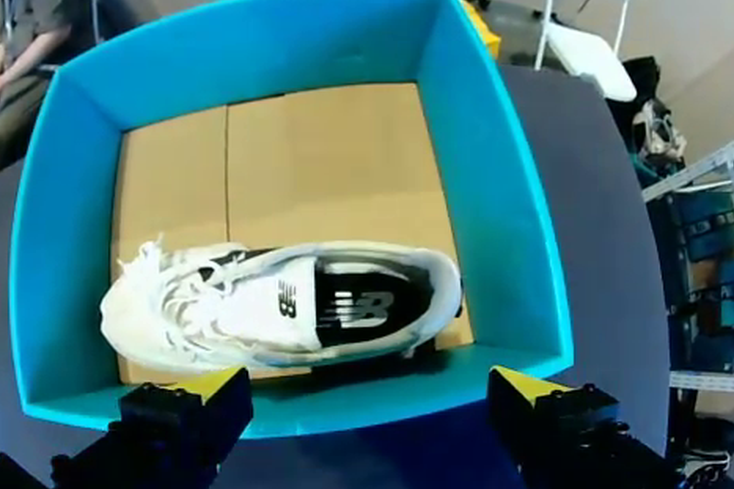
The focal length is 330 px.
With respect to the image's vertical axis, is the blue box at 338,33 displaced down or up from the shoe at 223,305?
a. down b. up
b. up
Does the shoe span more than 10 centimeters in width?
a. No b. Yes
a. No
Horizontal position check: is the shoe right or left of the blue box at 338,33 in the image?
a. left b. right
a. left
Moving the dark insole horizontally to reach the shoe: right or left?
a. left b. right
a. left
